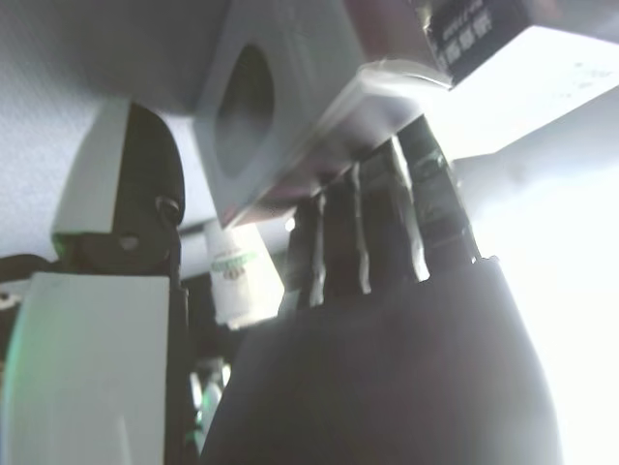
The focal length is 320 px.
### whats closer to the camera the point at (443,43) or the point at (255,299)
Use a full sentence.
Between the point at (443,43) and the point at (255,299), the one that comes first in depth is the point at (443,43).

### Q: distance between the point at (226,290) and the point at (241,292)? Use a full sentence.
The distance from the point at (226,290) to the point at (241,292) is 1.9 cm.

### how far the point at (255,299) from the point at (232,299)
Use a full sentence.
In the real scene, the point at (255,299) and the point at (232,299) are separated by 2.7 cm, point to point.

### Would you say the point at (241,292) sits under 15 cm away from the camera?
nope

